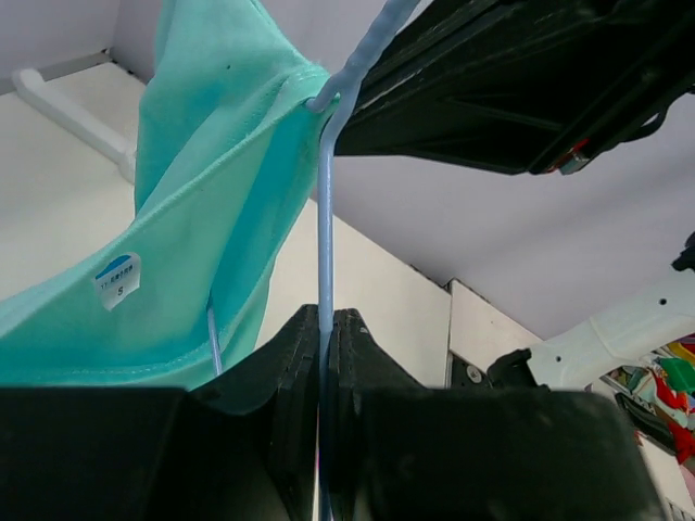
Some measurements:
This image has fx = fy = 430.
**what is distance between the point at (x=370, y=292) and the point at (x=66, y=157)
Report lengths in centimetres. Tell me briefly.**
Estimated: 44 centimeters.

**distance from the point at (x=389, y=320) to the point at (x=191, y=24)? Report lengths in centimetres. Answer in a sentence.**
They're about 52 centimeters apart.

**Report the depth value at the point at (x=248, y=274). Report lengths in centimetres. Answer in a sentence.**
It's 18 centimeters away.

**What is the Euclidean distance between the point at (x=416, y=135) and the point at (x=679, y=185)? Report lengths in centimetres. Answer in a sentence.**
That's roughly 70 centimeters.

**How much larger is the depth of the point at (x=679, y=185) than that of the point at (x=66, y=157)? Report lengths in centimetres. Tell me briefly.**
Roughly 12 centimeters farther from the camera.

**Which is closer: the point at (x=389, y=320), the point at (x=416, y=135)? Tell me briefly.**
The point at (x=416, y=135), it seems.

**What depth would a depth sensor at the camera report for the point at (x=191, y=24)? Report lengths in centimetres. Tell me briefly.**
18 centimeters or so.

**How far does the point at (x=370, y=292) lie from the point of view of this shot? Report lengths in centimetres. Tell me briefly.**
66 centimeters, roughly.

